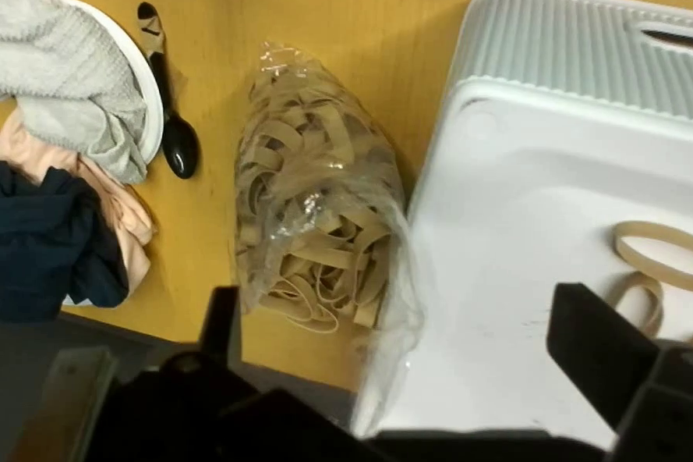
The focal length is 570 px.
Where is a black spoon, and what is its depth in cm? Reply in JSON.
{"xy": [180, 141], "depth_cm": 52.4}
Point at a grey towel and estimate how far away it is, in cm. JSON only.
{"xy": [24, 45], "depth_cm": 48.1}
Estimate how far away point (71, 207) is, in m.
0.509
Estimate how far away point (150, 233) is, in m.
0.604
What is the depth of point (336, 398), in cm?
66.0
